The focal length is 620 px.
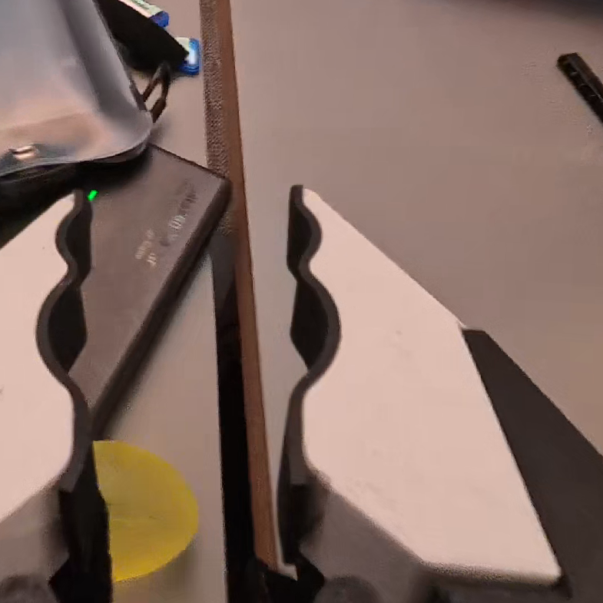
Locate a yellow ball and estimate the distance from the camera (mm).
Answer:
(147, 514), 188 mm

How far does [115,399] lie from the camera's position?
222 millimetres

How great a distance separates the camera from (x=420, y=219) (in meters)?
0.290

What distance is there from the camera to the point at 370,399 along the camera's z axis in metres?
0.084

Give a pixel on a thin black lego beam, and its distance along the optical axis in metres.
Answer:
(591, 87), 0.352 metres

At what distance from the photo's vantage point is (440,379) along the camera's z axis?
89 mm

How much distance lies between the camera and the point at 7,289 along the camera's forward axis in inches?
3.68

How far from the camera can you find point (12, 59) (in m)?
0.251

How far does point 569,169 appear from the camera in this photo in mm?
328

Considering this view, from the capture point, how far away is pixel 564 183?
322 millimetres
